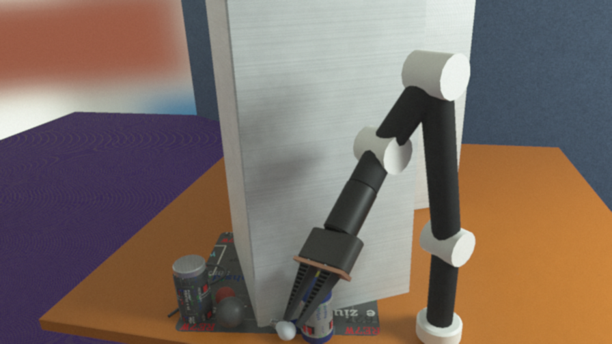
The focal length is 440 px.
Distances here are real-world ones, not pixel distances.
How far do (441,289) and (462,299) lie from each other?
0.182 meters

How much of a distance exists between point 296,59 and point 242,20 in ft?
0.318

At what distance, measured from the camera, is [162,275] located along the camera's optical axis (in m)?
1.008

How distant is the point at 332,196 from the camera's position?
78.2 cm

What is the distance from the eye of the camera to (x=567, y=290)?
2.968ft

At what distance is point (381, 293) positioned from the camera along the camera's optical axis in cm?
89.9

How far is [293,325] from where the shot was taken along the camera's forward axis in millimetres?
802

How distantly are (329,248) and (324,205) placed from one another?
200 millimetres

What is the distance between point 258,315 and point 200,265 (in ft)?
0.473

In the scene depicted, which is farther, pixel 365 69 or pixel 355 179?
pixel 365 69

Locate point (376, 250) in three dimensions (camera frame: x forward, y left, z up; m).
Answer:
(0.854, -0.135, -0.152)

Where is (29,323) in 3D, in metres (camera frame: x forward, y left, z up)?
(2.258, 1.405, -0.769)

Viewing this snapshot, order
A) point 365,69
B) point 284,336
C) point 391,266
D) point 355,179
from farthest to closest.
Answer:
point 391,266 → point 284,336 → point 365,69 → point 355,179

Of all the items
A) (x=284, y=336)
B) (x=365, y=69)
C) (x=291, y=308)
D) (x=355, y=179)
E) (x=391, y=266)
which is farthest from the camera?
(x=391, y=266)

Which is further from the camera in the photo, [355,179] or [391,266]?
[391,266]

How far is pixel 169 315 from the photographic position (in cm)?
87.3

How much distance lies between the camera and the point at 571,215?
118.6 centimetres

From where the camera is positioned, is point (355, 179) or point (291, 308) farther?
point (355, 179)

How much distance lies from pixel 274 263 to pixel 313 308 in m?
0.245

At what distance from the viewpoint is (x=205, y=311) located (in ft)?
2.797

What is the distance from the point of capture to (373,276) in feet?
2.874

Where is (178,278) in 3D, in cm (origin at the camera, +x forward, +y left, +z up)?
(81.9, 23.5, -19.6)

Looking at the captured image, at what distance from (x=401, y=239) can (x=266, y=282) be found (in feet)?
0.890
